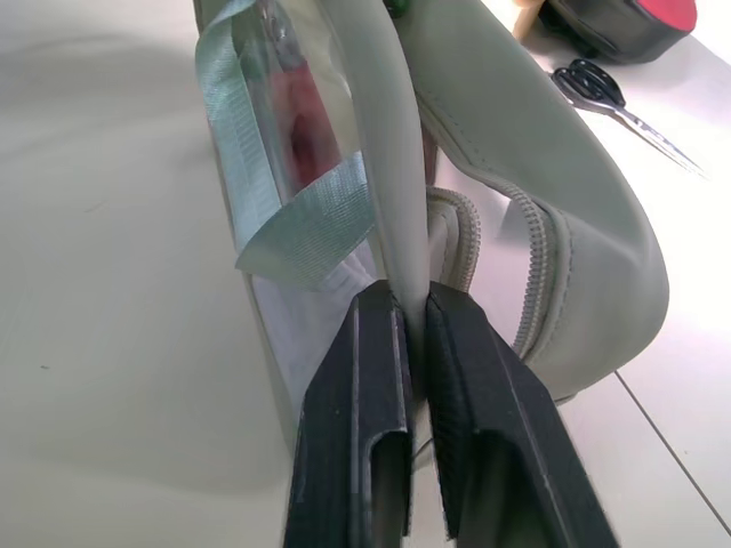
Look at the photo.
estimated depth of the spot at pixel 310,418 ... 6.1 cm
distance camera to the zipper @ 537,275 ... 9.2 cm
the spot at pixel 252,105 distance from viewpoint ... 18.6 cm
